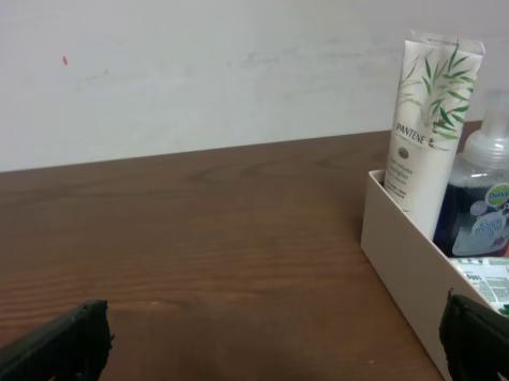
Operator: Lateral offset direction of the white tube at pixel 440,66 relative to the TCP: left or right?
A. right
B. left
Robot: A. right
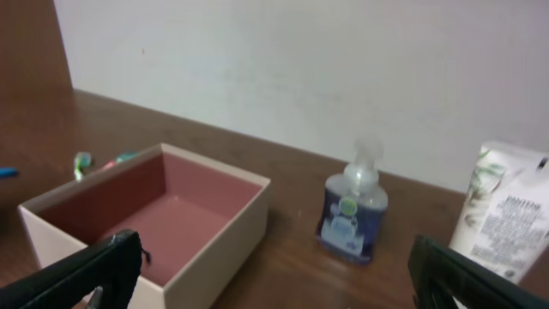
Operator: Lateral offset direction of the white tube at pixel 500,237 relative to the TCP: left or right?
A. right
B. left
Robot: A. right
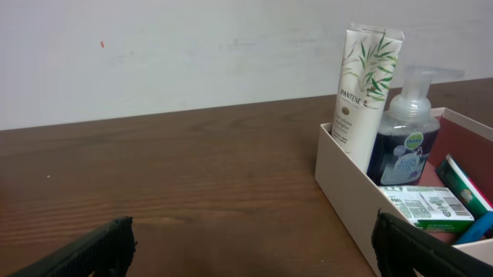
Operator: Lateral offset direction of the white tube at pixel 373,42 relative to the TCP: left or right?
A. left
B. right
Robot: B. right
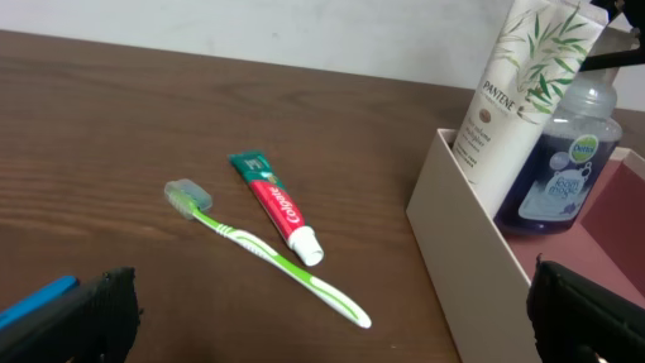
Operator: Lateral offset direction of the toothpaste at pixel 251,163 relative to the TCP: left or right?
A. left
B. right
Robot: A. left
